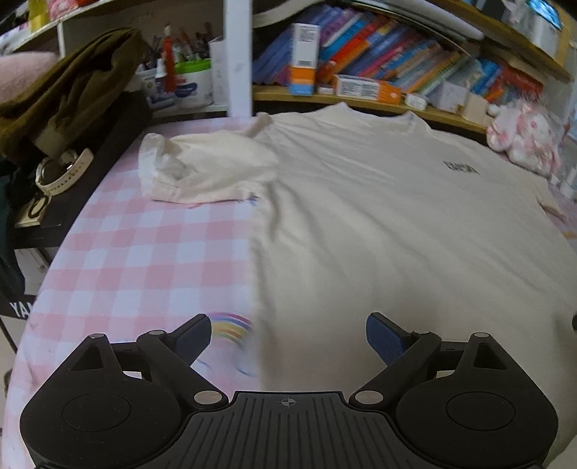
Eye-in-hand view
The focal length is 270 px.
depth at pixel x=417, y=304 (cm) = 20.2
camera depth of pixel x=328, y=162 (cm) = 34.9
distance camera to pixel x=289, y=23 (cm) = 42.4
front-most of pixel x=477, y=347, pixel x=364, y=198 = pixel x=477, y=347
